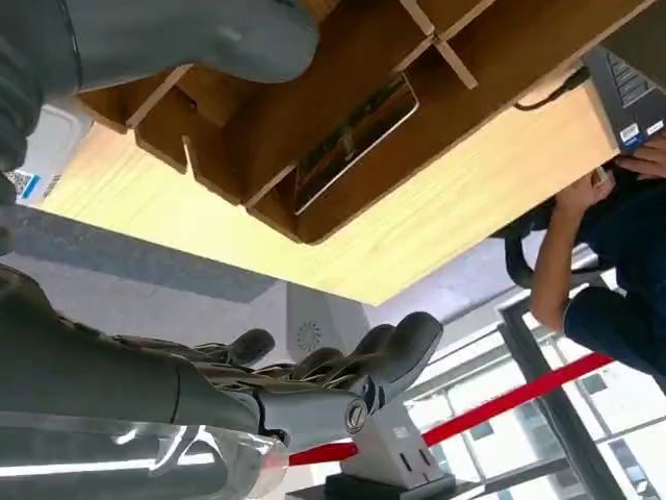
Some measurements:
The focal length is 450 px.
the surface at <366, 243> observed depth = 0.49m
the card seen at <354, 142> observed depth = 0.15m
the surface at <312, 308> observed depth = 1.44m
